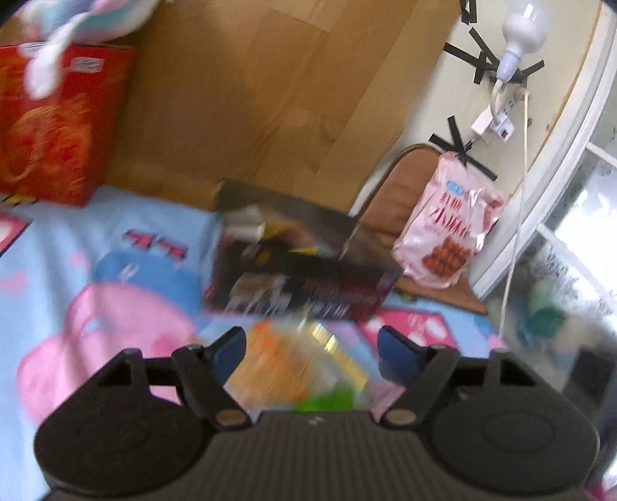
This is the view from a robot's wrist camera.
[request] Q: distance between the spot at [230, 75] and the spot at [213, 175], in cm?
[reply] 15.0 cm
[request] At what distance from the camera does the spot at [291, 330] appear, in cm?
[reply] 21.7 cm
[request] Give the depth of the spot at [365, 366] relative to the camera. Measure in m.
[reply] 0.276 m
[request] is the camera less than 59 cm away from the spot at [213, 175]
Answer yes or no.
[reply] yes
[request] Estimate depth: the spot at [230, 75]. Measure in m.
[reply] 0.303 m
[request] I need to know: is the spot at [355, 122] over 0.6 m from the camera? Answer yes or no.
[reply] no
